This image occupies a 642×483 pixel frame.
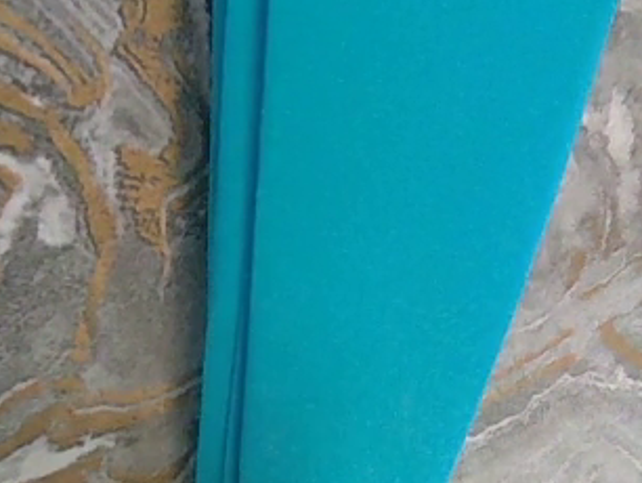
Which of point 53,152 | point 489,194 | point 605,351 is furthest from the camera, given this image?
point 605,351

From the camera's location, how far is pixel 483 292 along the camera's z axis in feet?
0.309

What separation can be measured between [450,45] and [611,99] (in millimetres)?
33

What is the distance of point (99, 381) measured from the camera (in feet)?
0.250

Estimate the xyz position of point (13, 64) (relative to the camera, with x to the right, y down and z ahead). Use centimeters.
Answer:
(-2.6, -1.5, 7.1)

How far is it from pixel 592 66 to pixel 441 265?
0.106ft

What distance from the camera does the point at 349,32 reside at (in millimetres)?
85

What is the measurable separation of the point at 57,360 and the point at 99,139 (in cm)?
2.0

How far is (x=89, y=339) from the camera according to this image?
0.076 m

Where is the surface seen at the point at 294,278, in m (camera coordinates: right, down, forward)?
(-0.003, 0.004, 0.084)

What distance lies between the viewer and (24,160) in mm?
72

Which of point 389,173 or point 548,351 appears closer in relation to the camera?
point 389,173

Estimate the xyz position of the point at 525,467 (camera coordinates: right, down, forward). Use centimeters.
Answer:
(2.7, 3.0, 10.7)

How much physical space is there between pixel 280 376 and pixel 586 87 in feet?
0.168

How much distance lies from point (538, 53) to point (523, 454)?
0.051 metres

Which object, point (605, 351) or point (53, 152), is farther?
point (605, 351)

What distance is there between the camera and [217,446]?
82 mm

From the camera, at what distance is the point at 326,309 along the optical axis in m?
0.085

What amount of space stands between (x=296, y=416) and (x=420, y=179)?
28 mm

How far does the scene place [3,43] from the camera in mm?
71

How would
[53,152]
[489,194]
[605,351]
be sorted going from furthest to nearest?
[605,351]
[489,194]
[53,152]

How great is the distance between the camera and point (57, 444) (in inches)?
2.92

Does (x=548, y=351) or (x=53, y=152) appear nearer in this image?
(x=53, y=152)
